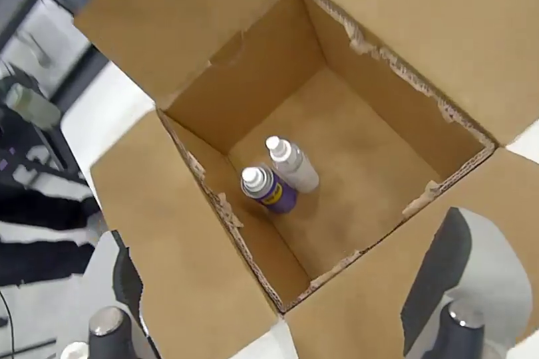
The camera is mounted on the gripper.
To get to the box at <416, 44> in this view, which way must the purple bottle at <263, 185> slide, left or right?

right

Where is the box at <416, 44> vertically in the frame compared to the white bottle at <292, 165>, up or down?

up

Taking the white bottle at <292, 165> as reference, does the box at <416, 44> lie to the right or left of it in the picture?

right

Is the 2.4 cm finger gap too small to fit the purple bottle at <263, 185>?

yes

